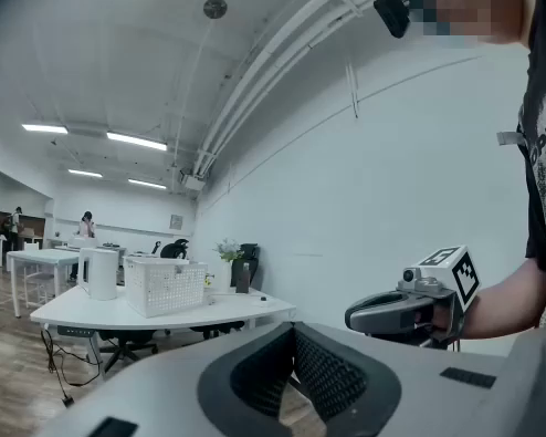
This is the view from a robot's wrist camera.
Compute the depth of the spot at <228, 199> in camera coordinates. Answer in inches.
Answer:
118.0 in
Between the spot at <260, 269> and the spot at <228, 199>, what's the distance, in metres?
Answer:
1.699 m
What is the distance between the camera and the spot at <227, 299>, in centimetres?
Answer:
91.6 cm
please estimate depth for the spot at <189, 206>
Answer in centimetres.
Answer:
569.7 cm
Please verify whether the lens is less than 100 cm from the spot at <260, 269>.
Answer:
No
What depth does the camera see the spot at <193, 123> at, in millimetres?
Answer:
3292 mm
